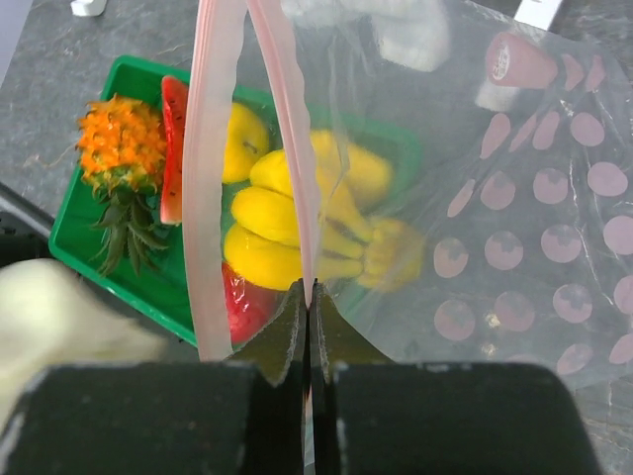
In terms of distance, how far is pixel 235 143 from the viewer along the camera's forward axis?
0.36 meters

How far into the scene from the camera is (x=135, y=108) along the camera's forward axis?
0.39m

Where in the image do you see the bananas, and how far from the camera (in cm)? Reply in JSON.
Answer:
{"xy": [287, 218], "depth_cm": 28.6}

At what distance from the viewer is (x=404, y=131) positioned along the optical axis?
34.3 cm

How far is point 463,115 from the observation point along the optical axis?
0.33m

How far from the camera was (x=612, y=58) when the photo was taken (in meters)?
0.31

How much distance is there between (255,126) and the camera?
1.230 feet

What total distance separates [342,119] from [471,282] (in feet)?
0.60

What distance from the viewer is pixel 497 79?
317 mm

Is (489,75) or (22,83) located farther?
(22,83)

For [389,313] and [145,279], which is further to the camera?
[145,279]

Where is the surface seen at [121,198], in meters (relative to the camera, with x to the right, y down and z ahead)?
(-0.201, -0.041, 0.400)

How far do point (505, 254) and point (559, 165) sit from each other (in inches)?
3.20

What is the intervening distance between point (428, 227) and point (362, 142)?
0.315ft

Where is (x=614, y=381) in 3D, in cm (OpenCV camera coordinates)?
(22.8, 10.9, 29.1)

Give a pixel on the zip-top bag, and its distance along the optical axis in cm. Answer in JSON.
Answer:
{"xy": [514, 247], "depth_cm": 31.5}

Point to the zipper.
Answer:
(213, 198)

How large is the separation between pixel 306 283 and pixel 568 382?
0.28 metres

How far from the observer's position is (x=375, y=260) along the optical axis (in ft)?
1.06

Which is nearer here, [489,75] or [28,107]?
[489,75]
